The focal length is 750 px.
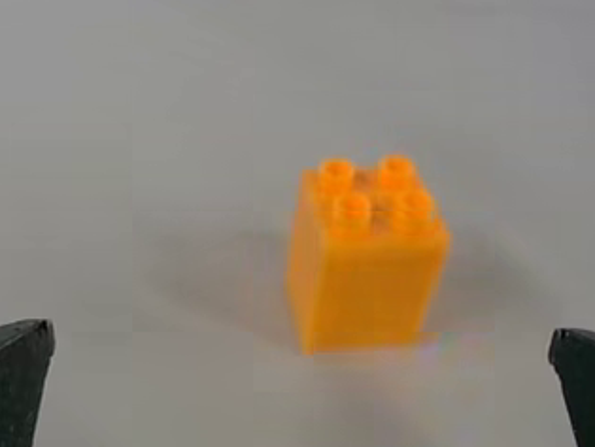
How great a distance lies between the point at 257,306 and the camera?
21.6cm

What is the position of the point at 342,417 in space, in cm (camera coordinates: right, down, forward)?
(1.2, 5.0, 18.7)

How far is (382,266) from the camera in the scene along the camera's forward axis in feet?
0.62

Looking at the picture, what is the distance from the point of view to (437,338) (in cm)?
21.4

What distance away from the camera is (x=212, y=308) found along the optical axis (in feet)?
0.70

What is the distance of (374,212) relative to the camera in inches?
7.60

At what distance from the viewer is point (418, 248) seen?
18.7 cm

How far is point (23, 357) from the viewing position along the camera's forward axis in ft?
0.29

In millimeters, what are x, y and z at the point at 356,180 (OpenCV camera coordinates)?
(15, -11, 201)

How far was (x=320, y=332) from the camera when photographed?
7.89 inches

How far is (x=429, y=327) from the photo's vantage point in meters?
0.22
